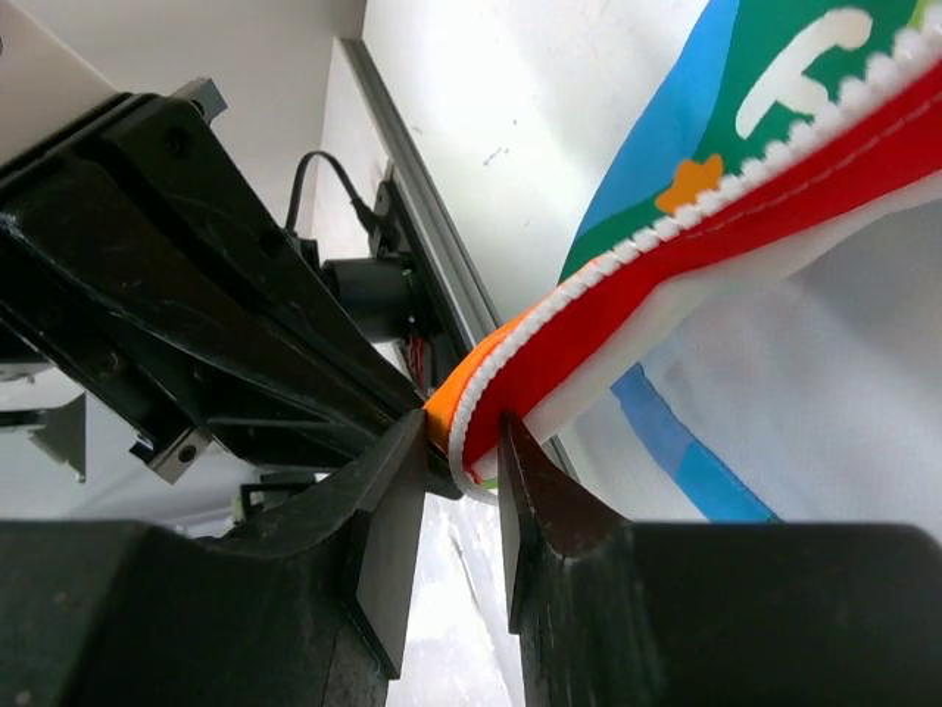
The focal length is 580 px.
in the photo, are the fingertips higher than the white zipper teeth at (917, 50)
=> no
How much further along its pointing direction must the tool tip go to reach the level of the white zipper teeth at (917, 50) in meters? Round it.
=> 0.02
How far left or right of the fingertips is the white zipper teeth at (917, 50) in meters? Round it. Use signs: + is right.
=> 0.08
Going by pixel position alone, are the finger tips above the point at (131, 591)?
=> yes
